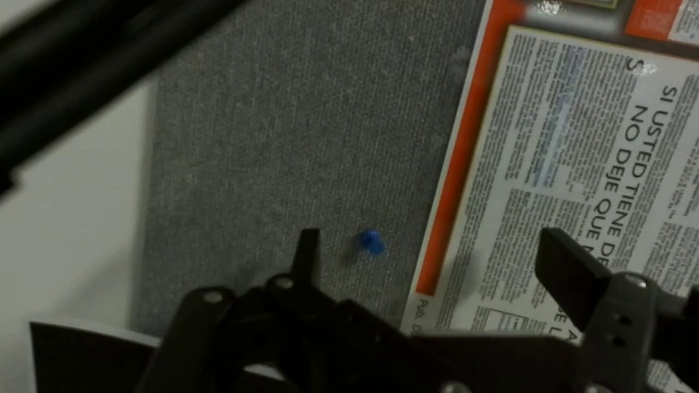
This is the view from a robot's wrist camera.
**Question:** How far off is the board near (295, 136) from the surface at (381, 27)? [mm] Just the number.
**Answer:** 62

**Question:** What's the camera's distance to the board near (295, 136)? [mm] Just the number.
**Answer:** 189

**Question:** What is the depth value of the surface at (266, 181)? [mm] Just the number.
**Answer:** 196

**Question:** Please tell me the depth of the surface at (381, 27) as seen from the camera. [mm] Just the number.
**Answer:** 173

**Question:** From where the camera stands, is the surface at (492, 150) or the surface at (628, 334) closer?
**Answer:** surface at (628, 334)

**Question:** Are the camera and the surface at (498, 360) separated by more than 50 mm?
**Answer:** yep

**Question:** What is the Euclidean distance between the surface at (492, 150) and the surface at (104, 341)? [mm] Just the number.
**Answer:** 211

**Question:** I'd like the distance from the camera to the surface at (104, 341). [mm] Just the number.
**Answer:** 203

